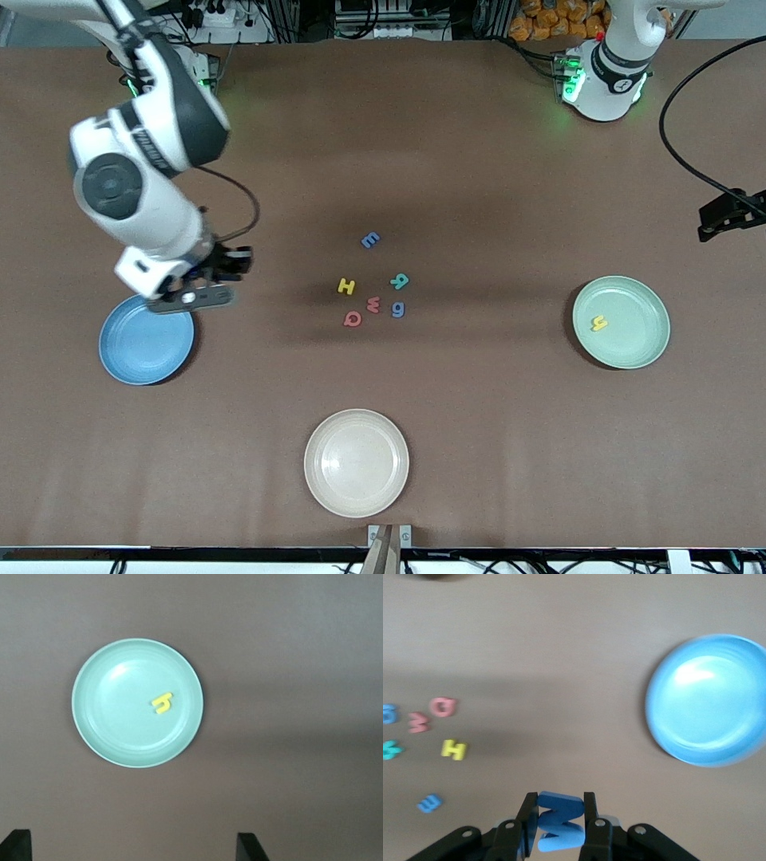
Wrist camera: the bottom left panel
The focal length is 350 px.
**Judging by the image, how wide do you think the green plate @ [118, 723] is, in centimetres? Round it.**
20 centimetres.

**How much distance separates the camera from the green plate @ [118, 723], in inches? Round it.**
22 inches.

